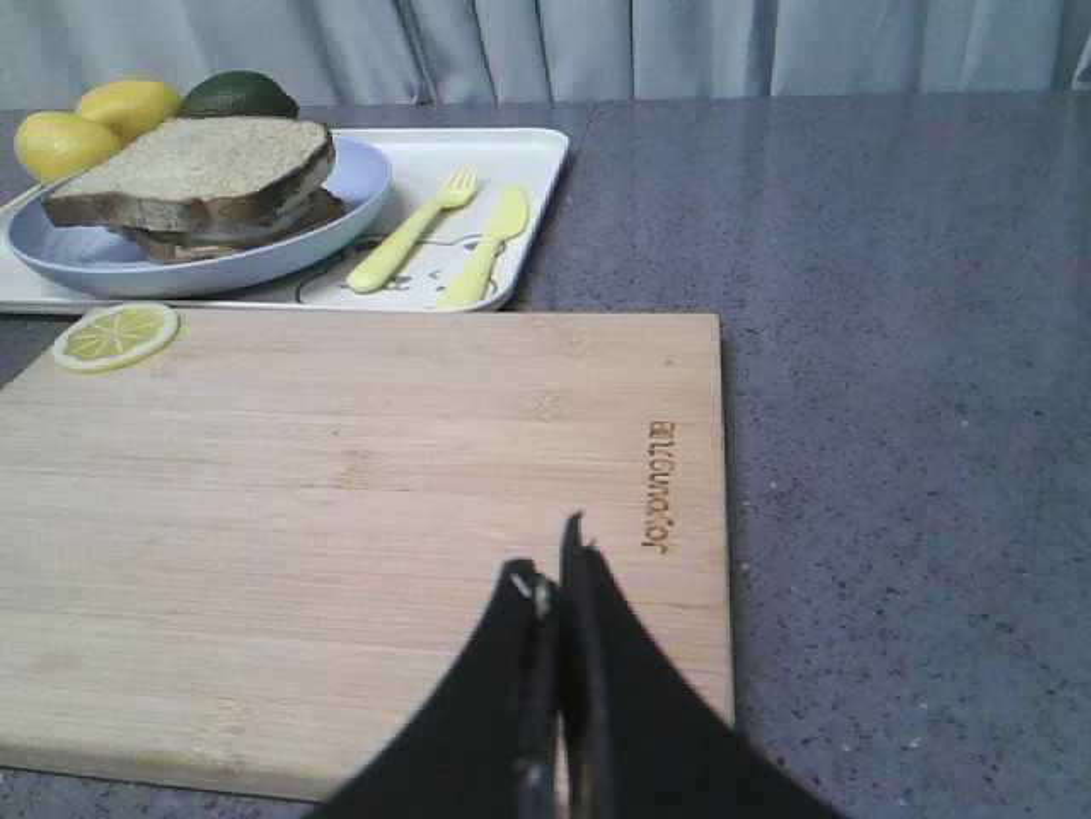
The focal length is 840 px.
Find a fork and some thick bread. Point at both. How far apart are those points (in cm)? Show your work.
Fork: at (377, 268), depth ≈ 47.7 cm
Thick bread: at (213, 171), depth ≈ 47.1 cm
Gap across the image ≈ 10.4 cm
Depth gap = 47.7 - 47.1 = 0.6 cm
Distance = √(gap across the image² + depth gap²) = √(10.4² + 0.6²) = 10.4 cm
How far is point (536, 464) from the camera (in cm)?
32.2
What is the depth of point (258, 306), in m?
0.44
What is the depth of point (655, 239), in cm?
50.5
